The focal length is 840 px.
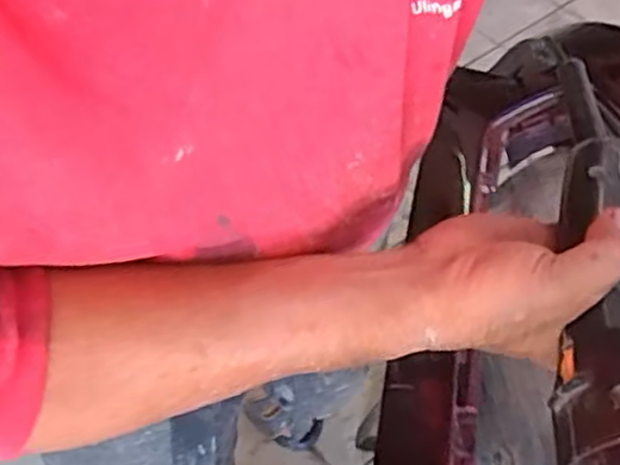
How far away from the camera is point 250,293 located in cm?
39.7

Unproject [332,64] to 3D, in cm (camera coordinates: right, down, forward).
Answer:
(0.9, -6.6, 33.6)

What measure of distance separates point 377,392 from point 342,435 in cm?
10.6

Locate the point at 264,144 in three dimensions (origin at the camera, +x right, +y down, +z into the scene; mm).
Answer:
(-19, -36, 354)

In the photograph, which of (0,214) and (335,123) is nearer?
(0,214)

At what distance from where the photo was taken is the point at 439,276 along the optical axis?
0.41m

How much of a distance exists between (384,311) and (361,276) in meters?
0.02

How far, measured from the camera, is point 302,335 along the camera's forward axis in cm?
39.7

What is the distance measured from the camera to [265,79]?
319 mm

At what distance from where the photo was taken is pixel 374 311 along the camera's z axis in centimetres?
40.4

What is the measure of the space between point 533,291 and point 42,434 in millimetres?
232

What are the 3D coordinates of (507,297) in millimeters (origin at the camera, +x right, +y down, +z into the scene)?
(93, 31, 392)

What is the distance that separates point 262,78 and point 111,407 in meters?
0.17

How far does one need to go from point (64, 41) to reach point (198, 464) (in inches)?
16.06

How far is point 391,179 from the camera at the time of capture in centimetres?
44.5

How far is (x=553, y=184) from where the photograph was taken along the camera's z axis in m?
0.69

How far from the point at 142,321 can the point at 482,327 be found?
160 millimetres

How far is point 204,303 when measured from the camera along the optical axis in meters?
0.39

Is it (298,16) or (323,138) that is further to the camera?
(323,138)

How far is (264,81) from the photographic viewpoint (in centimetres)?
32.0
